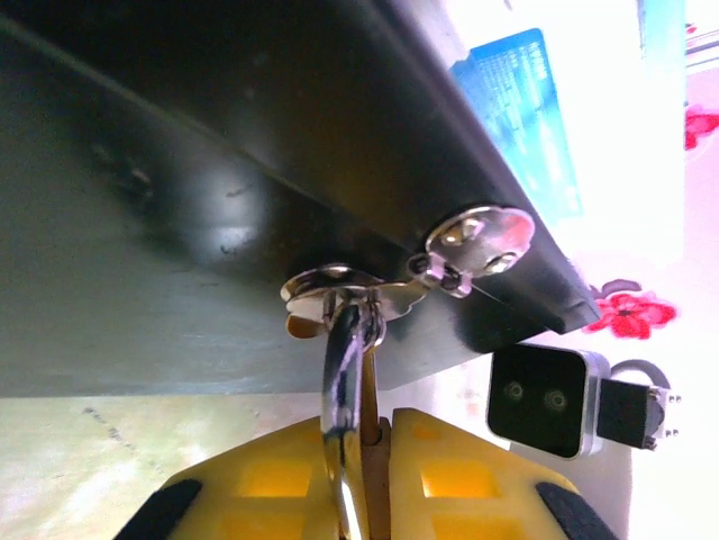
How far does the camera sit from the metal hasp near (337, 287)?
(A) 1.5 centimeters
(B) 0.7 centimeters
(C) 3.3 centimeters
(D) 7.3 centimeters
D
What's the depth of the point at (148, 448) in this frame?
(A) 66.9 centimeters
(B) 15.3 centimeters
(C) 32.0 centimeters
B
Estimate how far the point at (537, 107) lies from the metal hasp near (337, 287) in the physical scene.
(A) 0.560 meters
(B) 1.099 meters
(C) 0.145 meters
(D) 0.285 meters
D
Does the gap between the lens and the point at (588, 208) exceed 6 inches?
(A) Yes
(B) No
A
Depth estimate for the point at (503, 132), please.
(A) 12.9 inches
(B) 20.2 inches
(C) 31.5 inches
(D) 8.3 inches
A
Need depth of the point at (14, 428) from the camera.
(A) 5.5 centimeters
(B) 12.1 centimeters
B
